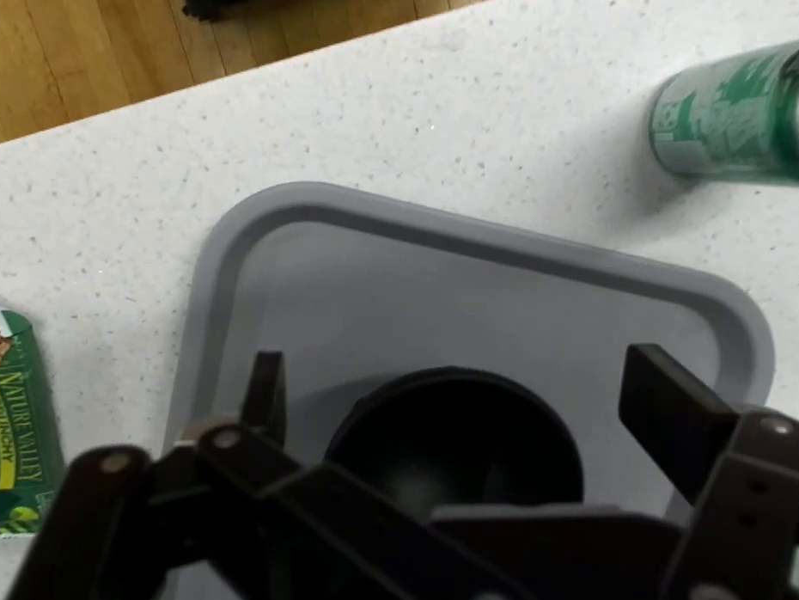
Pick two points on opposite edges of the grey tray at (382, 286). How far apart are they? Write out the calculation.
Physical size ~ 30.4 cm
Opposite edges: (189, 306), (768, 389)
Size in the image = sqrt((768 - 189)**2 + (389 - 306)**2) = 585 px
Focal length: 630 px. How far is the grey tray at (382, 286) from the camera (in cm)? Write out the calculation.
Depth = focal length * physical size / size in the image = 630 * 30.4 / 585 = 32.7 cm
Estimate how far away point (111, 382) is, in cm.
33.2
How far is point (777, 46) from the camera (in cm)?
23.9
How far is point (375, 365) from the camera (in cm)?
33.4
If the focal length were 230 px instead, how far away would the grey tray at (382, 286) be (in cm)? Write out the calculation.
Depth = focal length * physical size / size in the image = 230 * 30.4 / 585 = 12.0 cm
